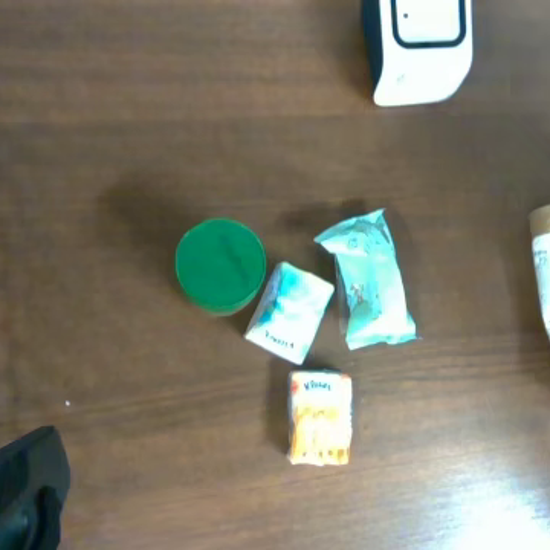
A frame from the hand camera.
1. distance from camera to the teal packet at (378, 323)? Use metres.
0.412 m
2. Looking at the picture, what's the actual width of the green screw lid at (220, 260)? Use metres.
0.063 m
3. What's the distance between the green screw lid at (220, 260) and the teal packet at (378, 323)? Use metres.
0.140 m
